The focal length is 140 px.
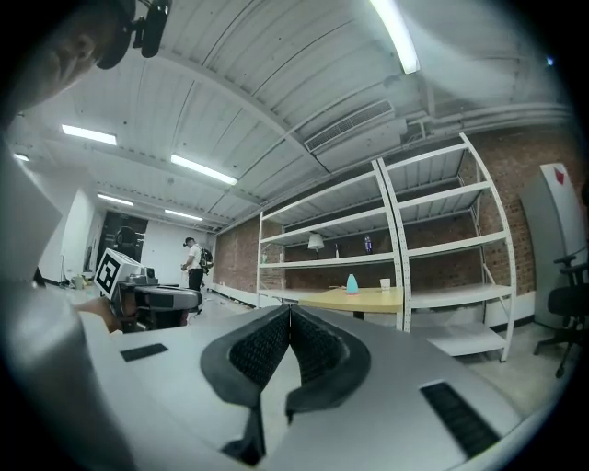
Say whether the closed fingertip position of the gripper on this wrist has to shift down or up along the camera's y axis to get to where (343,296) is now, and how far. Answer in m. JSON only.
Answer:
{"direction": "down", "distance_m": 0.364}

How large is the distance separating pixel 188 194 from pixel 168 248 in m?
2.513

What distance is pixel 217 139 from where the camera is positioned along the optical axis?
1827mm

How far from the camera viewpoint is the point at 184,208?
372.3 cm

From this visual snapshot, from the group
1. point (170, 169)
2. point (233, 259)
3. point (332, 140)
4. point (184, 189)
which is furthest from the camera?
point (233, 259)

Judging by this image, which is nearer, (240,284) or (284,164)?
(284,164)

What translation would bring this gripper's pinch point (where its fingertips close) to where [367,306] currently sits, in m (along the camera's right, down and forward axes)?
(0.380, 0.293, 0.486)

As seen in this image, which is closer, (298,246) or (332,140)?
(332,140)

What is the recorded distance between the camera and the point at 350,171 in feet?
7.321

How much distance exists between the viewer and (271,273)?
293.6 centimetres

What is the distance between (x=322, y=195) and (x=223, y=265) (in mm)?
4451

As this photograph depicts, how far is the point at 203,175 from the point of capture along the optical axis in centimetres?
266.7

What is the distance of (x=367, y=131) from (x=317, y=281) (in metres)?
2.351

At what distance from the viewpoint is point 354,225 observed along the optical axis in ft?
5.450

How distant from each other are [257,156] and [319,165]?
1.139 m

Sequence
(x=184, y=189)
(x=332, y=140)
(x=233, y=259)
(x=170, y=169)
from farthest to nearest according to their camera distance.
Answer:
(x=233, y=259), (x=184, y=189), (x=170, y=169), (x=332, y=140)

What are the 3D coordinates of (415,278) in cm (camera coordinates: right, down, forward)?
(148.2, 50.3, 130.8)

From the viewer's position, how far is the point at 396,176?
1267mm

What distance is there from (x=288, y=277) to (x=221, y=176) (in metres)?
2.220

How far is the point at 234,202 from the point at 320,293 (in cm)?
364.8

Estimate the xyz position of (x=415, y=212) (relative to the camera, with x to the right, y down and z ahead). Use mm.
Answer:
(1328, -250, 1198)

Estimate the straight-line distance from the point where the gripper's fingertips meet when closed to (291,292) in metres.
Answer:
1.961

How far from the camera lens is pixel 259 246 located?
2.360 m

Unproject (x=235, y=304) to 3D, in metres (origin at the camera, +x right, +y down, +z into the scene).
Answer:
(-1.460, 1.781, 3.259)

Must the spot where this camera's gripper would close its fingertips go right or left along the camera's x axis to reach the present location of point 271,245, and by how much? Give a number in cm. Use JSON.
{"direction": "left", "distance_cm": 43.5}

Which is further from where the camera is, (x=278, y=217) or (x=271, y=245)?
(x=271, y=245)

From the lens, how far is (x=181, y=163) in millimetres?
1725
